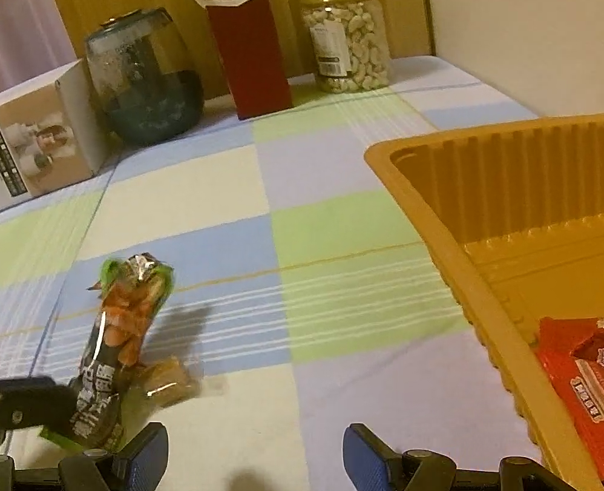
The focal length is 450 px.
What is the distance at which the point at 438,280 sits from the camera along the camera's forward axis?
24.8 centimetres

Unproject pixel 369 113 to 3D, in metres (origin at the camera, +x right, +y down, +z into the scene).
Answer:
(0.072, -0.141, 0.466)

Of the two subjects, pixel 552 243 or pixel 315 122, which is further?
pixel 315 122

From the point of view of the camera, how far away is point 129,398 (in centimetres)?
21.6

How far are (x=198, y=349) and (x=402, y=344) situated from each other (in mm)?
109

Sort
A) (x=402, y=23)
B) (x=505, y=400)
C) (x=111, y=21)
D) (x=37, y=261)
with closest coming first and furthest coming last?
(x=505, y=400) → (x=37, y=261) → (x=111, y=21) → (x=402, y=23)

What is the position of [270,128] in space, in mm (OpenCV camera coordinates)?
(-32, -126, 478)

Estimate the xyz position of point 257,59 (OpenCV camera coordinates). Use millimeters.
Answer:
(-45, -210, 479)

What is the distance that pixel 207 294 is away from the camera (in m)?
0.28

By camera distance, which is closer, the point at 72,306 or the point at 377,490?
the point at 377,490

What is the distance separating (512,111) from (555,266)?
0.839 feet

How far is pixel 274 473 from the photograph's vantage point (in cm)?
17.0

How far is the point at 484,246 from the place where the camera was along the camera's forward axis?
0.858 feet

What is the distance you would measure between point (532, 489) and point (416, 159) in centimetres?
19.6

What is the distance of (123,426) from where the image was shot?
199 millimetres

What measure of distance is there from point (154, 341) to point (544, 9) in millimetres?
437

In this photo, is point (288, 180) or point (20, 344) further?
point (288, 180)

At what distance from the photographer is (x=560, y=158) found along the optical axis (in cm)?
25.2

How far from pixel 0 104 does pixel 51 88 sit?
0.229ft

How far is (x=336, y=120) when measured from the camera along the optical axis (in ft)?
1.52

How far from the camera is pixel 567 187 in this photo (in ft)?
0.85

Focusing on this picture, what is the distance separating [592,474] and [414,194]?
140 millimetres

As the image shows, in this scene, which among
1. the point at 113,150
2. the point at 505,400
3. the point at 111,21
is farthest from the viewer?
the point at 113,150
